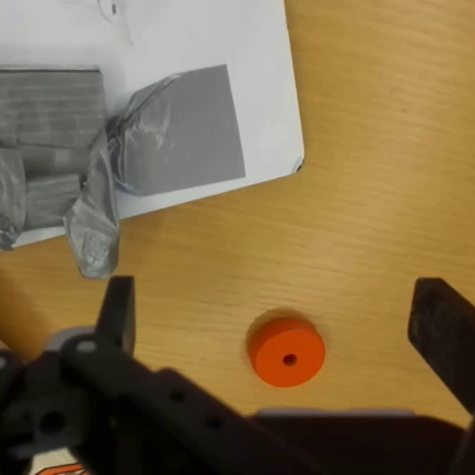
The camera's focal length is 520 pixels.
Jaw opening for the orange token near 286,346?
Something like 36 mm.

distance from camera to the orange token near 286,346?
Depth: 254 mm.

